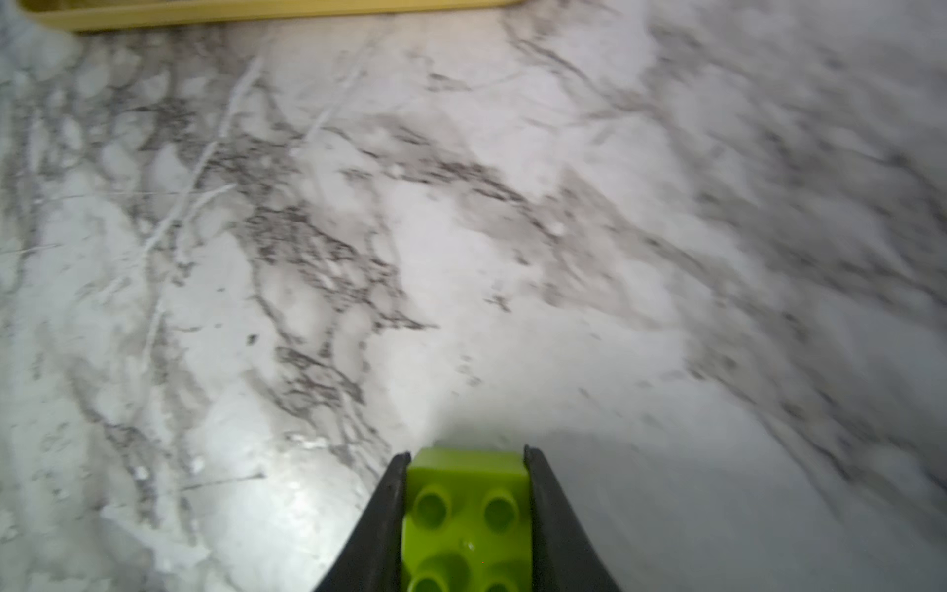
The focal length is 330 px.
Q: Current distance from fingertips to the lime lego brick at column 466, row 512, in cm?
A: 1.8 cm
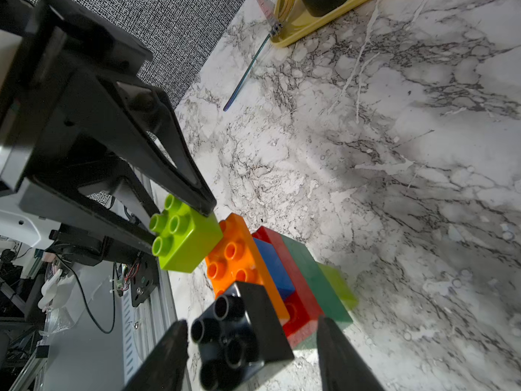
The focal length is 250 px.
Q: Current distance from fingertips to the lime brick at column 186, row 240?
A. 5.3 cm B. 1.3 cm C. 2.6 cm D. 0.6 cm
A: A
